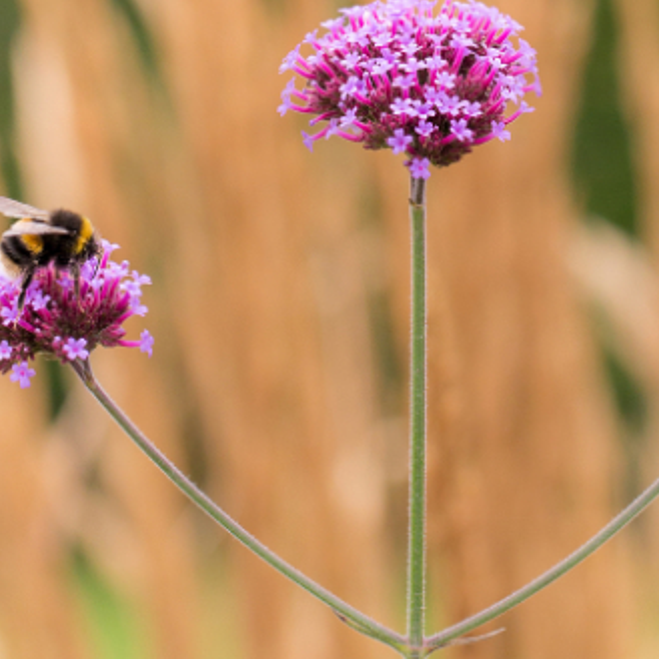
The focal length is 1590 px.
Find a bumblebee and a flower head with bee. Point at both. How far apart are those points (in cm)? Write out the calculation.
Bumblebee: at (41, 241), depth: about 23.8 cm
Flower head with bee: at (49, 317), depth: about 22.4 cm
Difference in the image plane: about 1.2 cm
Depth difference = 23.8 - 22.4 = 1.4 cm
Straight-line distance = sqrt(difference in the image plane^2 + depth difference^2) = sqrt(1.2^2 + 1.4^2) = 1.8 cm
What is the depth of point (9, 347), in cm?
22.3
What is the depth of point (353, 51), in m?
0.23
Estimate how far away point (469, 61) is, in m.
0.23
